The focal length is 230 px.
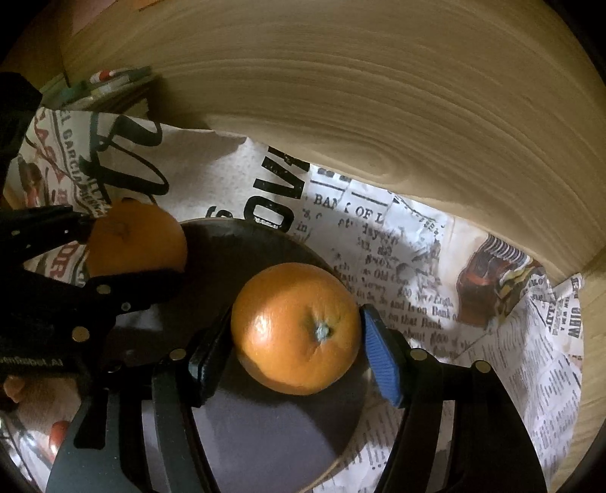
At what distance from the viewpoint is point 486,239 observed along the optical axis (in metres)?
0.156

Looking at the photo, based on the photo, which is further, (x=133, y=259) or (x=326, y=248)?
(x=326, y=248)

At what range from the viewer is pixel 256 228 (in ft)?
0.526

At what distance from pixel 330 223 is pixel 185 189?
125 millimetres

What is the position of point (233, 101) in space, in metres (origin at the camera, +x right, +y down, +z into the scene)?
(-0.054, -0.127, 0.165)

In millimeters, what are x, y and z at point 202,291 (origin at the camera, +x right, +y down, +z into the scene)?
(-62, 26, 144)

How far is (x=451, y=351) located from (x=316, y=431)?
4.51 inches

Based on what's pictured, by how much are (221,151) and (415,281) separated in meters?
0.181

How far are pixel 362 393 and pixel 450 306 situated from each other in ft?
0.352

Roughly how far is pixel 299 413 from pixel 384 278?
117 millimetres

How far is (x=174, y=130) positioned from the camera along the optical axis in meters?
0.130

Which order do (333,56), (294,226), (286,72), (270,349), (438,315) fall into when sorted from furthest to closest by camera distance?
(294,226) > (438,315) > (286,72) > (333,56) > (270,349)

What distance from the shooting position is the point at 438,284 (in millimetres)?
169

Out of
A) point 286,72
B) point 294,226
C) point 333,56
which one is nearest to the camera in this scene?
point 333,56

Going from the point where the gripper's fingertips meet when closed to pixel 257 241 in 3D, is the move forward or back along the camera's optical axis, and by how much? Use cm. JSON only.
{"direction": "forward", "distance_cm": 2.8}

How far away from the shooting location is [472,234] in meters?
0.160

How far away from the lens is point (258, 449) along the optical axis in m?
0.092

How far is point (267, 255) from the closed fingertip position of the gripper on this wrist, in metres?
0.046

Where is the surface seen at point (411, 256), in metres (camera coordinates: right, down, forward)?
(0.098, 0.004, 0.182)

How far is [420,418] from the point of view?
1.77 inches

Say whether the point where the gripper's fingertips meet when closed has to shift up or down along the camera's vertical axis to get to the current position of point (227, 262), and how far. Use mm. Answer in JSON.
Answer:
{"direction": "up", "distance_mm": 29}

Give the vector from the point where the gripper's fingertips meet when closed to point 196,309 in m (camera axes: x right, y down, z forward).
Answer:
(-0.066, 0.001, 0.009)

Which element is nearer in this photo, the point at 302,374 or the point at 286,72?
the point at 302,374

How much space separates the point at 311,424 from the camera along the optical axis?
0.100 metres

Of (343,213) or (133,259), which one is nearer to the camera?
(133,259)

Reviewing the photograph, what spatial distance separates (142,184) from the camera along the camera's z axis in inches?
6.29

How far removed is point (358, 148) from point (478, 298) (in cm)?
16.7
